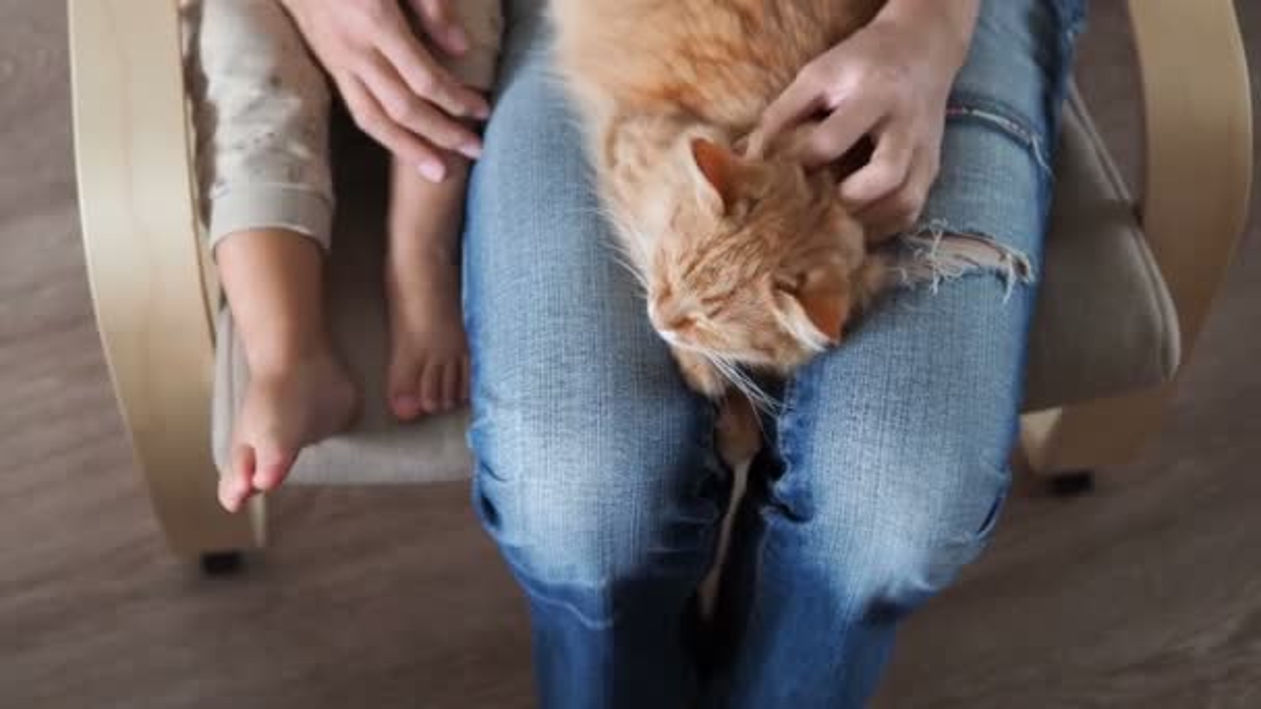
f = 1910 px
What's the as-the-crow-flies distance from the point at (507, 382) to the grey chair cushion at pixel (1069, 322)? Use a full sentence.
The actual distance between the point at (507, 382) and the grey chair cushion at pixel (1069, 322) is close to 13.3 inches.

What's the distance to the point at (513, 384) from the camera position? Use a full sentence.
The camera's distance to the point at (513, 384) comes out to 39.7 inches.

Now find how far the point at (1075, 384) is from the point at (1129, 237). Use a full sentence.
As the crow flies, the point at (1129, 237) to the point at (1075, 384) is 4.1 inches.

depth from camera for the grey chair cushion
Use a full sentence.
The grey chair cushion has a depth from the camera of 43.8 inches.

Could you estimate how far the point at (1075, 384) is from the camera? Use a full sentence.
The distance between the lens and the point at (1075, 384) is 43.7 inches.

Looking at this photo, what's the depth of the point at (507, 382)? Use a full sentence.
From the look of it, the point at (507, 382) is 39.8 inches from the camera.

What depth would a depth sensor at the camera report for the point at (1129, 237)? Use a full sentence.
The estimated depth of the point at (1129, 237) from the camera is 45.2 inches.

